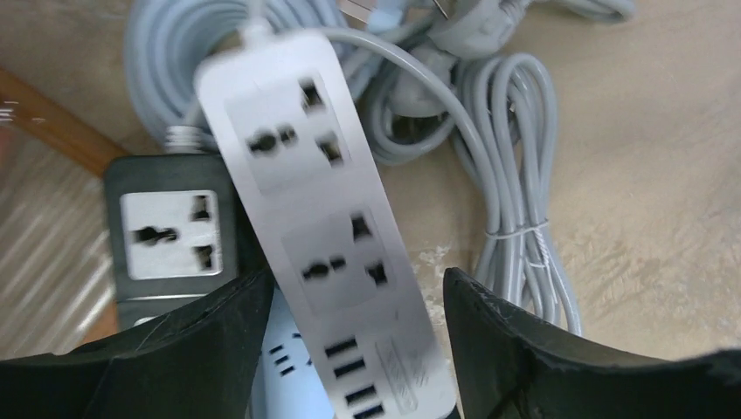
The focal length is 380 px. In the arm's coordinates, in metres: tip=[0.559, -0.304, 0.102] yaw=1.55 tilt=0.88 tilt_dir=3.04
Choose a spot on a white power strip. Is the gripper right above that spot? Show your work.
White power strip: at (271, 87)
Spot straight below the gripper: (356, 276)
Gap right in the picture ≈ -0.030 m
Gap up in the picture ≈ 0.065 m
Picture right, in the arm's axes = (cos(yaw), sin(yaw)) = (cos(1.55), sin(1.55)) = (0.021, 1.000)
Picture up, in the arm's axes = (-sin(yaw), cos(yaw)) = (-1.000, 0.021)
Move = gap right * picture right + gap up * picture up = -0.030 * (0.021, 1.000) + 0.065 * (-1.000, 0.021) = (-0.066, -0.029) m
Goal = tip + move = (0.559, -0.304) + (-0.066, -0.029) = (0.493, -0.333) m
Distance to move = sqrt((-0.066)^2 + (-0.029)^2) = 0.072 m
Lined up (within 0.02 m)? 0.072 >= 0.02, so no
